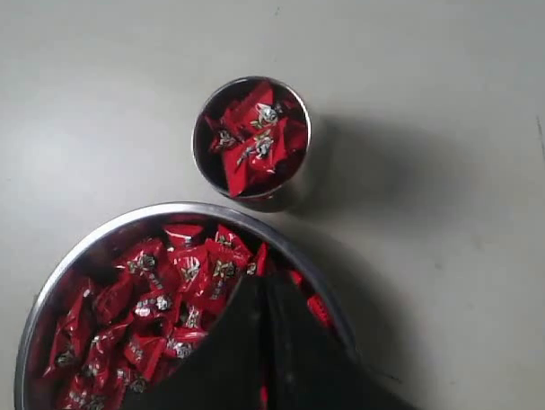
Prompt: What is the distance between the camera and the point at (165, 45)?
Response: Roughly 13.3 in.

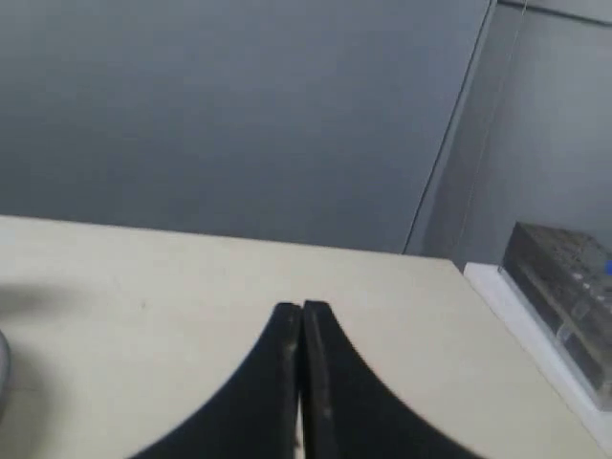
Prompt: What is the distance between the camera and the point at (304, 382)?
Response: Roughly 3.7 in.

